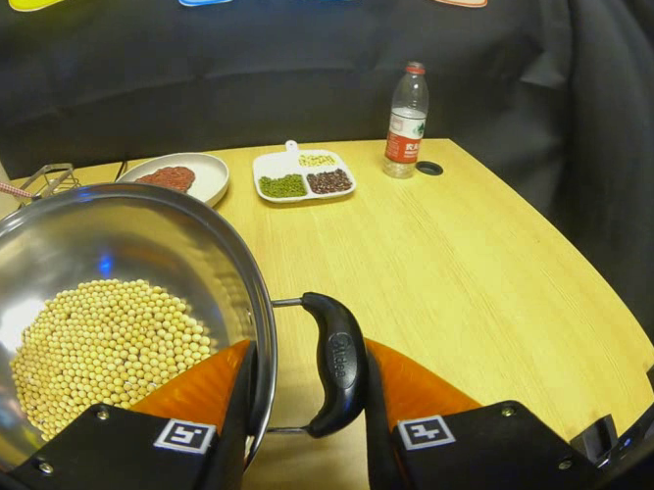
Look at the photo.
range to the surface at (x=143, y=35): 15.0 in.
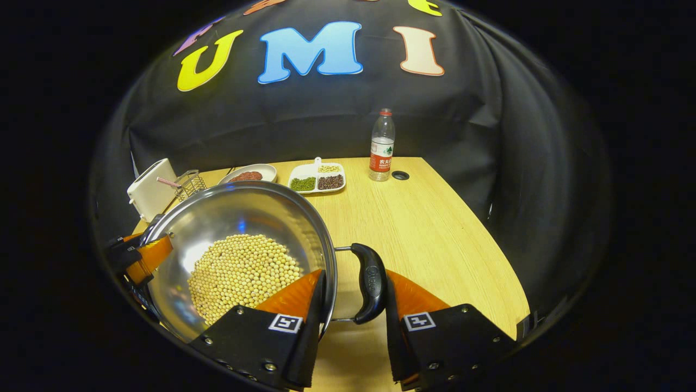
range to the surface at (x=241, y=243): 7.9 in.
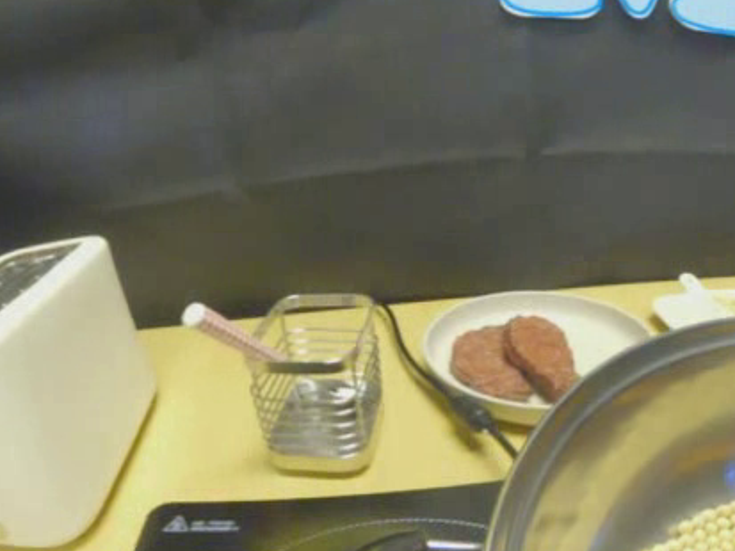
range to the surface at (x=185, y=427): 18.0 in.
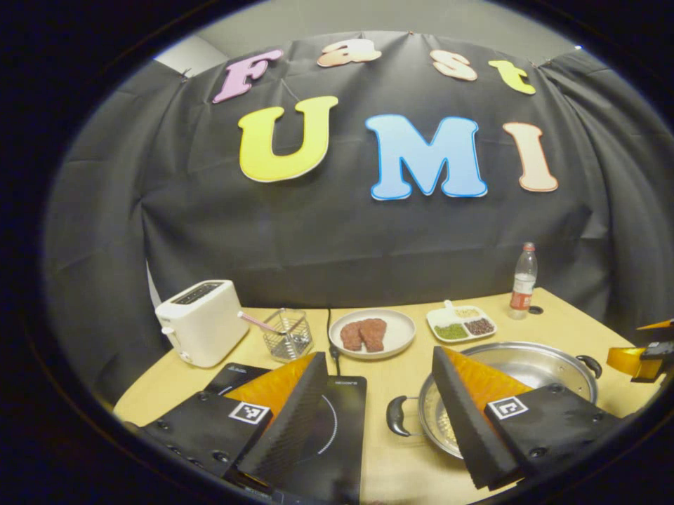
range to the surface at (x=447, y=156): 22.4 in.
